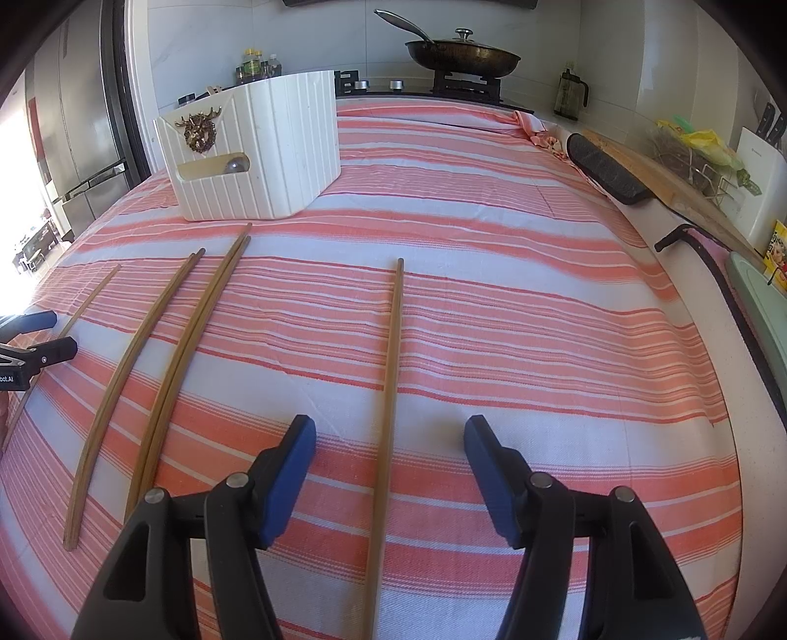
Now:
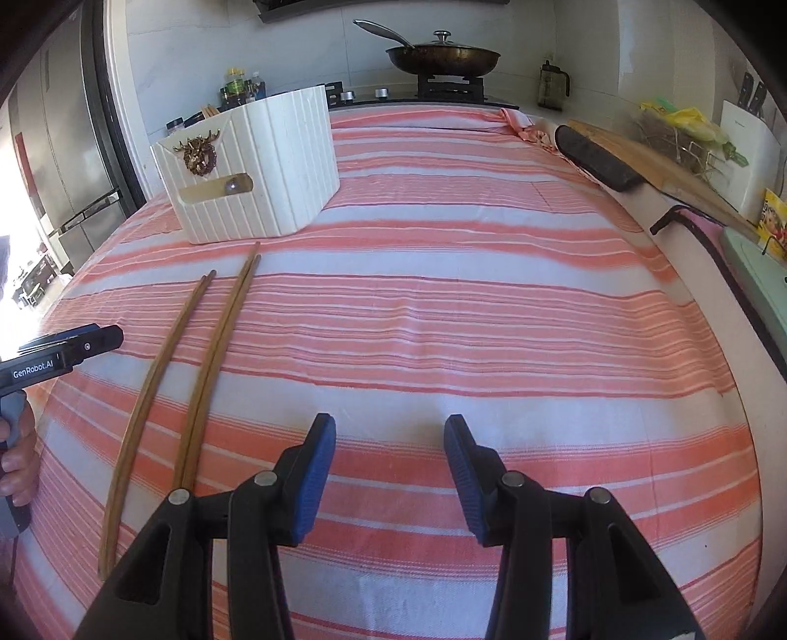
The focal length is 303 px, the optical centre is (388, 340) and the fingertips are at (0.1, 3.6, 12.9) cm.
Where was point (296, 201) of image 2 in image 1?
[292, 185]
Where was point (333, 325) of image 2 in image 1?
[312, 313]
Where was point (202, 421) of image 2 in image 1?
[172, 399]
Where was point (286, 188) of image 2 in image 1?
[282, 171]
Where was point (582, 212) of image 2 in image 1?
[585, 221]
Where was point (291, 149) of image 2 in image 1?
[291, 132]
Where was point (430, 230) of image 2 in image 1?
[425, 225]
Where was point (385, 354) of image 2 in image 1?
[360, 349]
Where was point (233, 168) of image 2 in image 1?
[231, 146]
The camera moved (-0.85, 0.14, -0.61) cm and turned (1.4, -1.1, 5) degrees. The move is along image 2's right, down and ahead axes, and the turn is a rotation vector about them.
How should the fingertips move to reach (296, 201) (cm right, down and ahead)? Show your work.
Same point in image 1: (292, 185)
Lens distortion: too large to triangulate
Estimated depth ≈ 23.0 cm
Right of the camera ≈ -7.8 cm
Down from the camera ≈ -11.8 cm
Offset = (right, down, depth) - fingertips = (-7.8, -11.8, 23.0) - (0.1, 3.6, 12.9) = (-7.9, -15.4, 10.1) cm
Between the fingers? no
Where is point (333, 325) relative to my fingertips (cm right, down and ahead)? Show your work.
Same point in image 1: (312, 313)
Lens distortion: too large to triangulate
Estimated depth ≈ 17.1 cm
Right of the camera = (x - centre x) × depth / focal length = (333 - 388) × 17.1 / 303 = -3.1 cm
Down from the camera = (y - centre y) × depth / focal length = (325 - 340) × 17.1 / 303 = -0.8 cm
Offset = (right, down, depth) - fingertips = (-3.1, -0.8, 17.1) - (0.1, 3.6, 12.9) = (-3.2, -4.4, 4.2) cm
Between the fingers? no
